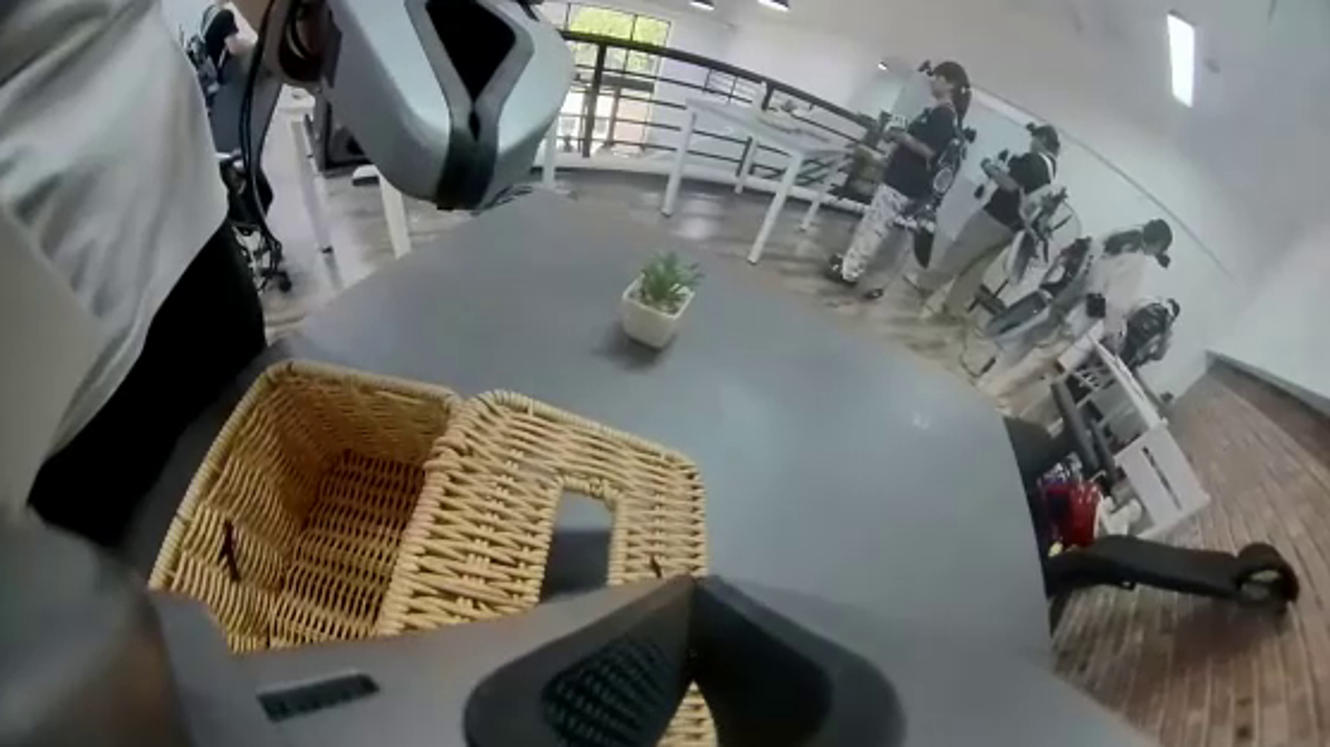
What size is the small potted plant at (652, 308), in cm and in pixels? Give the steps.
Actual span ≈ 8.3 cm
Edge pixels: (638, 339), (677, 255)
Span in pixels = √((677 - 638)² + (339 - 255)²) = 93 px
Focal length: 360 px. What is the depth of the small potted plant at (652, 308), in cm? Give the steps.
Depth = focal length · actual span / span in pixels = 360 · 8.3 / 93 = 32.1 cm
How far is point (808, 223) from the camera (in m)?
2.94
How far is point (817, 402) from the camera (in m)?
0.36
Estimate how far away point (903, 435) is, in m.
0.36
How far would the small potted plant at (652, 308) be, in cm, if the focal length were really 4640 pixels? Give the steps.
Depth = focal length · actual span / span in pixels = 4640 · 8.3 / 93 = 414.1 cm
